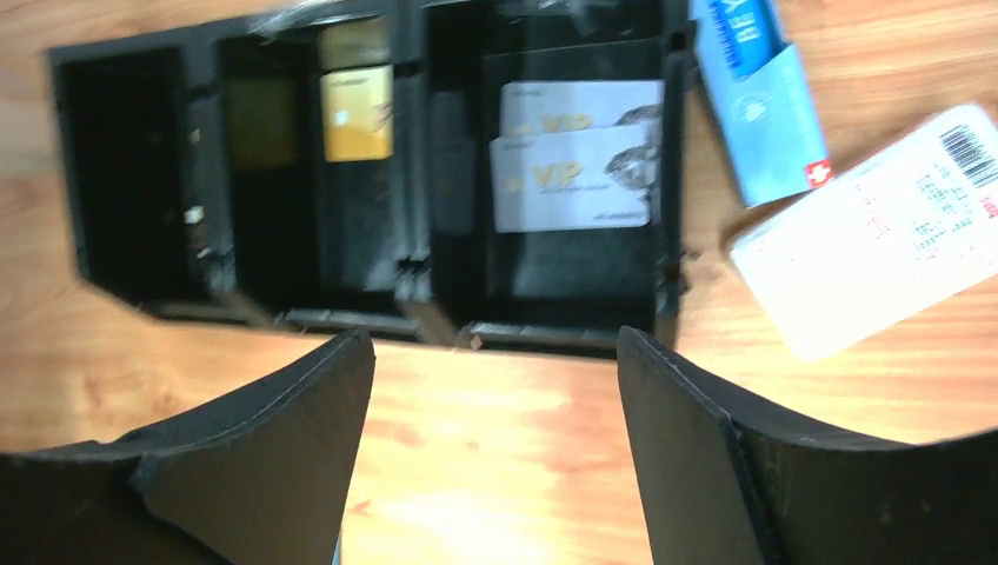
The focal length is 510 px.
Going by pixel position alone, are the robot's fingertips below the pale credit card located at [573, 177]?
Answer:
Yes
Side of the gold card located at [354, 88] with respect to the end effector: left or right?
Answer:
left
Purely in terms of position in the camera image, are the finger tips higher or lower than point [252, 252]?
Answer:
Lower
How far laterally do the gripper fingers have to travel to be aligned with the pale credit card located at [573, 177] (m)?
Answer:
0.050 right
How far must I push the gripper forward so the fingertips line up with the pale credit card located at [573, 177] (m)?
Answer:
0.142
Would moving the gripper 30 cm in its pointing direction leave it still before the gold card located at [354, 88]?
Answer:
No
